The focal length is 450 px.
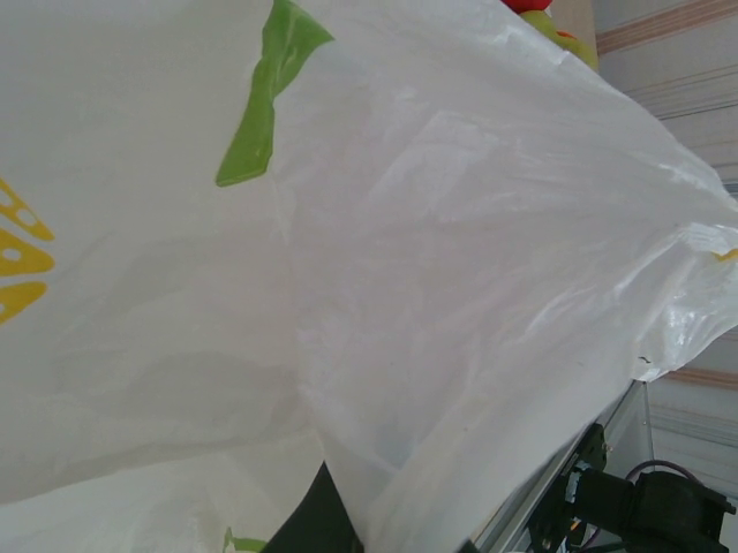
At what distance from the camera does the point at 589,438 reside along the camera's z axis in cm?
57.9

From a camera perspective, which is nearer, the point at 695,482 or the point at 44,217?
the point at 44,217

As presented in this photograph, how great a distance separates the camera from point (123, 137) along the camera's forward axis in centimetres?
23.4

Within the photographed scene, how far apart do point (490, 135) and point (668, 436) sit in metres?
0.75

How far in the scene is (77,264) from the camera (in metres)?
0.22

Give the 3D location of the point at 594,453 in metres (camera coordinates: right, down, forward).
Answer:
(0.306, 0.239, 0.591)

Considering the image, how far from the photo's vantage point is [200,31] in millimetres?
248

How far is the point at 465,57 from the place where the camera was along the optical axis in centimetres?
31.1

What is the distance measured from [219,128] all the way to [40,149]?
0.09m

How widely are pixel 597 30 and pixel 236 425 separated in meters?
0.69

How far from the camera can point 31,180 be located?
0.20m

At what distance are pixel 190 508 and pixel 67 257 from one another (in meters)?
0.15

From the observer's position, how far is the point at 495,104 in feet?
1.00

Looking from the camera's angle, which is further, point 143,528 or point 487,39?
point 487,39

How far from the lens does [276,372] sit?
10.94 inches

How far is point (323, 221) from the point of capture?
10.81 inches

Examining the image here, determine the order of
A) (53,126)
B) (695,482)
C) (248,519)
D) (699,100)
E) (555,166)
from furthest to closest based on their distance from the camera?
(699,100) > (695,482) > (555,166) > (248,519) > (53,126)

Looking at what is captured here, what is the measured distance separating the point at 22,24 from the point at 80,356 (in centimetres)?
14.9

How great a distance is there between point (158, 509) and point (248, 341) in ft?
0.32

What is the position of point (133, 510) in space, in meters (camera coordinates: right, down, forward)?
(-0.117, 0.121, 0.226)

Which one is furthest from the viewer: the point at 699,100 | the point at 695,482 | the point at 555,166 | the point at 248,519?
the point at 699,100

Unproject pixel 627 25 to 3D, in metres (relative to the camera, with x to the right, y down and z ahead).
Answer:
(0.356, -0.335, 0.601)

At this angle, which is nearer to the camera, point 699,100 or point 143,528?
point 143,528
